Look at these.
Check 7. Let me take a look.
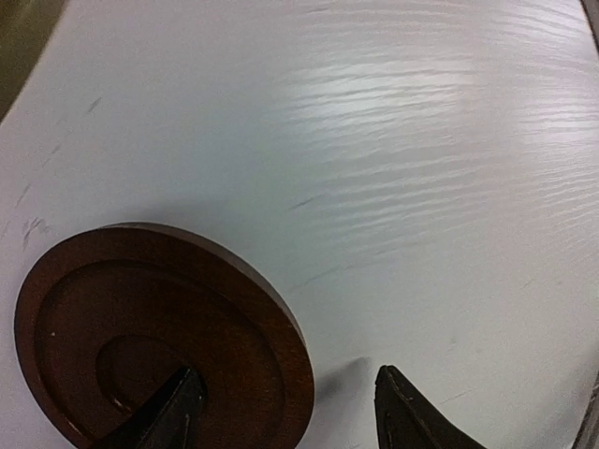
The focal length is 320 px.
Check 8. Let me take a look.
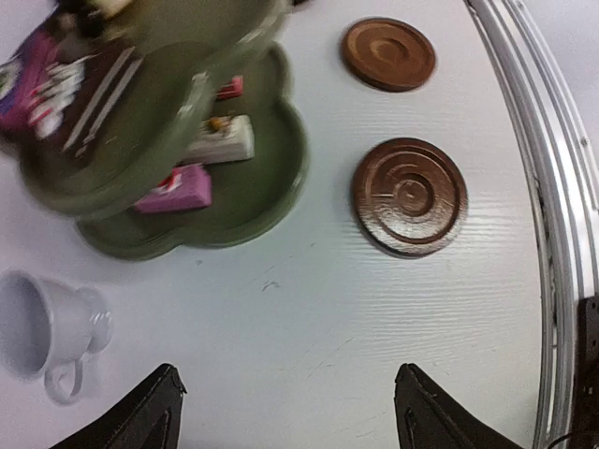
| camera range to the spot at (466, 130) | 285 mm. |
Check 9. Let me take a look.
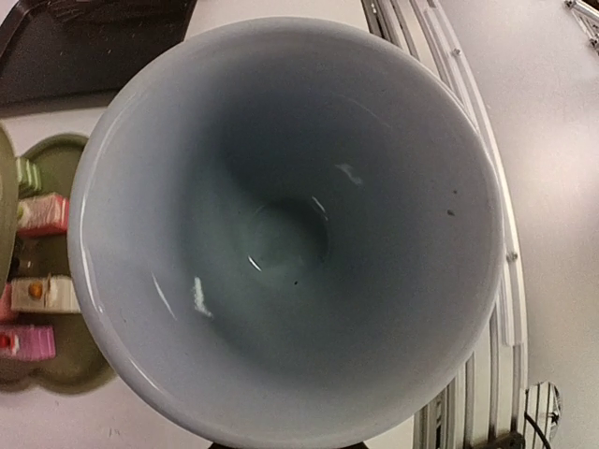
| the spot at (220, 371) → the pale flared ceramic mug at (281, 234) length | 71 mm. |
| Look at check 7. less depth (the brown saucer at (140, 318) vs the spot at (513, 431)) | The brown saucer at (140, 318). |
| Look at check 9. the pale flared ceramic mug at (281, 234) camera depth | 129 mm. |
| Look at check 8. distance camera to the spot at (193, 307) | 259 mm. |
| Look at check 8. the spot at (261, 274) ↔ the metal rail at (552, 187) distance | 316 mm. |
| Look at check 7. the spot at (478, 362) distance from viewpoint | 111 mm. |
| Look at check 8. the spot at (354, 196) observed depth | 267 mm. |
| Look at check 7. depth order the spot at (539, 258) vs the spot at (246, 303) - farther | The spot at (539, 258). |
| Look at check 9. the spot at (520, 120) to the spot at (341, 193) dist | 331 mm. |
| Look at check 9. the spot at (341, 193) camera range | 106 mm. |
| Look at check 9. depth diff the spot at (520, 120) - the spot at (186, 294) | 214 mm. |
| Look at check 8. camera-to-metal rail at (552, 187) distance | 260 mm. |
